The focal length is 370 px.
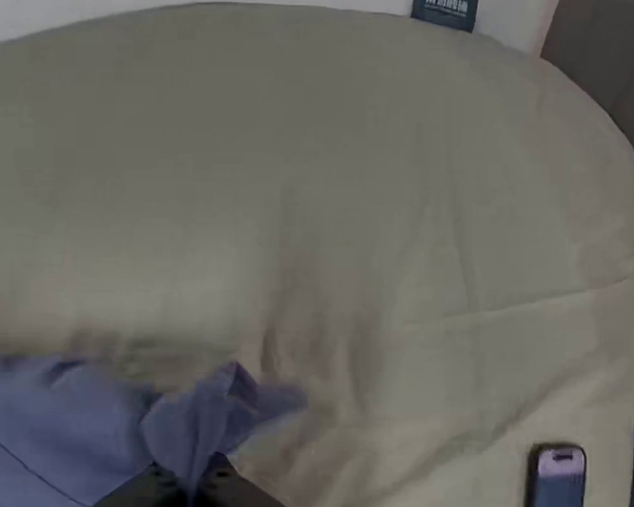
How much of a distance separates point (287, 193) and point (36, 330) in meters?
0.271

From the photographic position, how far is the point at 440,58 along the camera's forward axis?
0.628m

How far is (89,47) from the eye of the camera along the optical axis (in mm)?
548

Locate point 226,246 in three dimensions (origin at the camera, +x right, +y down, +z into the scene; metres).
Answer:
(-0.080, -0.007, 0.321)

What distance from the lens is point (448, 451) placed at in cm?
25.6

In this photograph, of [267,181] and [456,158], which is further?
[456,158]

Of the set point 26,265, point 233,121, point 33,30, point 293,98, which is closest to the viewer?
point 26,265

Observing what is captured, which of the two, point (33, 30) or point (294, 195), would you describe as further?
point (33, 30)

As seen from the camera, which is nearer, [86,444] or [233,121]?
[86,444]

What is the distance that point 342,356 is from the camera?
11.14 inches

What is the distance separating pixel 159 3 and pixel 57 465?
0.973 meters

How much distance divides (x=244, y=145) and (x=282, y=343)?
0.758 ft

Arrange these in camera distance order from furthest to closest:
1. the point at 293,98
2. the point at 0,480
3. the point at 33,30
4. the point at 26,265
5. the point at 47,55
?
the point at 33,30 → the point at 47,55 → the point at 293,98 → the point at 26,265 → the point at 0,480

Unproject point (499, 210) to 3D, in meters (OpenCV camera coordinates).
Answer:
(0.212, -0.051, 0.399)

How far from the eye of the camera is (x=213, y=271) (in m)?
0.306

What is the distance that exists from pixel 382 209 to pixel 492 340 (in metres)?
0.161

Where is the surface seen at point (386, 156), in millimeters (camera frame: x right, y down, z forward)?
(83, -109, 419)

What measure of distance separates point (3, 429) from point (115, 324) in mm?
125

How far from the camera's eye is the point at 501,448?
0.863 ft

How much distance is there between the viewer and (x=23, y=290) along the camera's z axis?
25.9 centimetres

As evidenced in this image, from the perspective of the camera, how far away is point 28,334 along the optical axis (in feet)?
0.785

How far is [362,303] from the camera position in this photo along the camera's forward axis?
0.311 metres

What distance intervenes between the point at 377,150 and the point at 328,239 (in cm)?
14.7
